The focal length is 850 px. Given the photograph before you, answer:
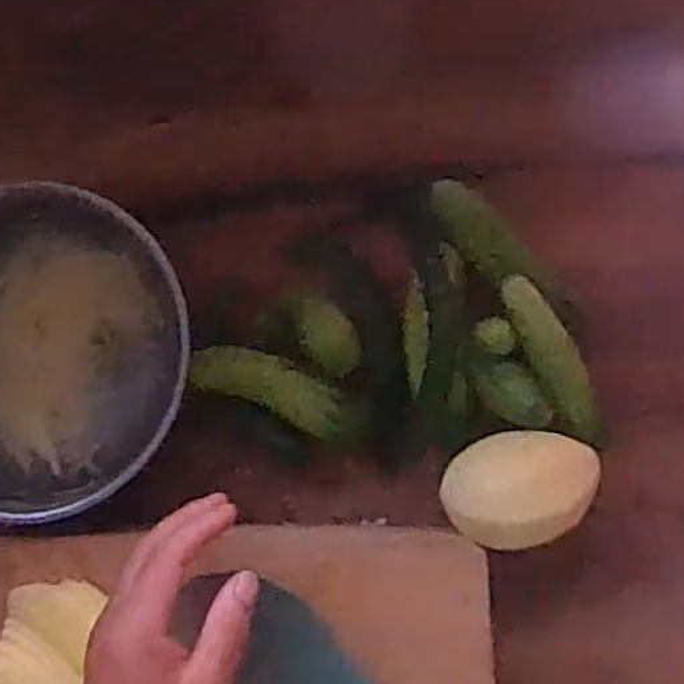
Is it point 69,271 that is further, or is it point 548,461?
point 69,271

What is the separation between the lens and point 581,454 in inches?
20.04

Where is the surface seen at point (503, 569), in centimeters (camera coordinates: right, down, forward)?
(10.5, 14.7, 57.3)

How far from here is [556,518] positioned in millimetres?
508

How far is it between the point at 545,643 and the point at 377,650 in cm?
12.6

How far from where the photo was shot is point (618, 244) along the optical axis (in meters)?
0.569

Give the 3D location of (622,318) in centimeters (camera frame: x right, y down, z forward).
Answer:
(18.6, -1.6, 57.2)

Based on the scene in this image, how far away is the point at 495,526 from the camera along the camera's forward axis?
51.0 cm

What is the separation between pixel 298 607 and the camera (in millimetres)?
519

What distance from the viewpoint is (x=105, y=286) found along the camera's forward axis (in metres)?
0.564

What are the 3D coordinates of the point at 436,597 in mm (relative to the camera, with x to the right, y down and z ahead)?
(54, 145, 507)

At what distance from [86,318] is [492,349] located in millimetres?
267

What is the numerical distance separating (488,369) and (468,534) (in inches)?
3.90

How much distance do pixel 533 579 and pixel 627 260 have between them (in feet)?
0.717

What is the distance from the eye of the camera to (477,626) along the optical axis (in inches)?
19.77

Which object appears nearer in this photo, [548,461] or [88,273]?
[548,461]

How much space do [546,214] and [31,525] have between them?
386mm

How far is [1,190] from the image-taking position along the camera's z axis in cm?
54.6

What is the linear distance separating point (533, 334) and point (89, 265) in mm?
292

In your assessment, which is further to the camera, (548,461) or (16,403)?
(16,403)

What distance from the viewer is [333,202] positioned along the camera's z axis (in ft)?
1.851
